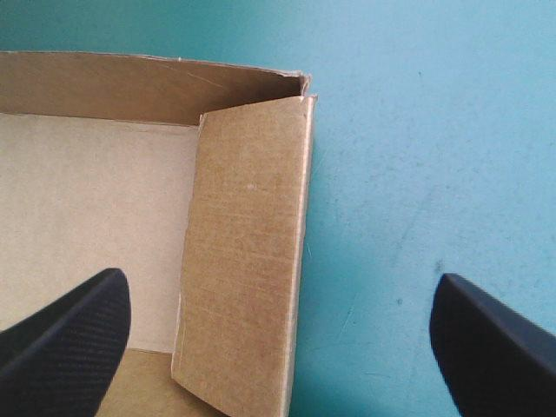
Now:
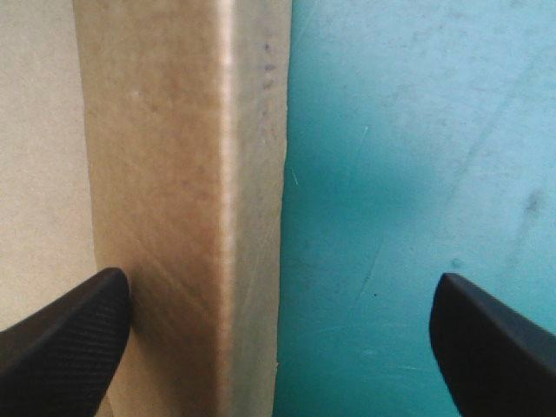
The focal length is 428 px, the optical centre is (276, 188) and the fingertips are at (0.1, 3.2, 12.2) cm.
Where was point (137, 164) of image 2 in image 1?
[245, 214]
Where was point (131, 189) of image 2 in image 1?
[237, 227]
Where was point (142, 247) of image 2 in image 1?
[242, 251]
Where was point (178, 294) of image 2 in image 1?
[269, 260]
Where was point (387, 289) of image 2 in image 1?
[361, 319]
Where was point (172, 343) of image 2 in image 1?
[262, 286]
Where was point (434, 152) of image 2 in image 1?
[384, 236]
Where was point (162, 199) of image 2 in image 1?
[263, 224]
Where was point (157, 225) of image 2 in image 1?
[257, 236]
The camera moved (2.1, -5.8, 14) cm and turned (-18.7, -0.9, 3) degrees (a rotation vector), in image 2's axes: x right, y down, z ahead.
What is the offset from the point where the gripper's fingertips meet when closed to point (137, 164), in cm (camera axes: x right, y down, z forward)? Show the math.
Same point in image 1: (245, 214)
Lens distortion: small
With the camera's turn undone = (245, 214) rotated by (18.7, 0.9, -3) degrees = (249, 73)
Parallax in x = 249 - 137 = 112 px
Pixels from centre = 249 - 276 = -27 px
Depth = (focal length · move right - pixels from centre · move ahead) / parallax = (428 · 2.1 - (-27) · 14) / 112 = (898.8 - (-378)) / 112 = 1276.8 / 112 = 11.4 cm
Right of the camera = (x - centre x) · depth / focal length = (137 - 276) · 11.4 / 428 = -3.7 cm
Down from the camera = (y - centre y) · depth / focal length = (164 - 188) · 11.4 / 428 = -0.6 cm
From the fingertips = (right, down, depth) - fingertips = (-3.7, -0.6, 11.4) - (0.1, 3.2, 12.2) = (-3.8, -3.8, -0.8) cm
Between the fingers? no
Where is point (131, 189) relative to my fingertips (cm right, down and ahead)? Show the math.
Same point in image 1: (237, 227)
Lens distortion: small
With the camera's turn undone = (237, 227) rotated by (18.7, 0.9, -3) degrees = (241, 87)
Parallax in x = 241 - 131 = 110 px
Pixels from centre = 241 - 276 = -35 px
Depth = (focal length · move right - pixels from centre · move ahead) / parallax = (428 · 2.1 - (-35) · 14) / 110 = (898.8 - (-490)) / 110 = 1388.8 / 110 = 12.6 cm
Right of the camera = (x - centre x) · depth / focal length = (131 - 276) · 12.6 / 428 = -4.3 cm
Down from the camera = (y - centre y) · depth / focal length = (189 - 188) · 12.6 / 428 = 0.0 cm
From the fingertips = (right, down, depth) - fingertips = (-4.3, 0.0, 12.6) - (0.1, 3.2, 12.2) = (-4.4, -3.2, 0.4) cm
Between the fingers? no
